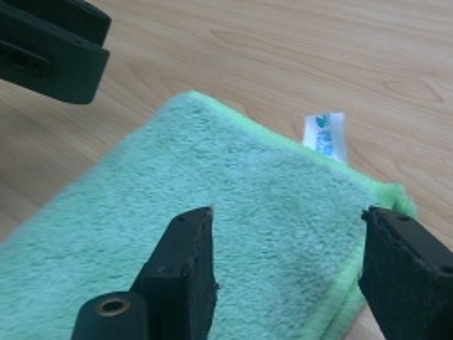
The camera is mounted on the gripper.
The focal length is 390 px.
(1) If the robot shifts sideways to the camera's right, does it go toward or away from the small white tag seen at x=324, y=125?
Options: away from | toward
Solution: toward
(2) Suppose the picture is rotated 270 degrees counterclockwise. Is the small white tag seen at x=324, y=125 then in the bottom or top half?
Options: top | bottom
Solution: bottom
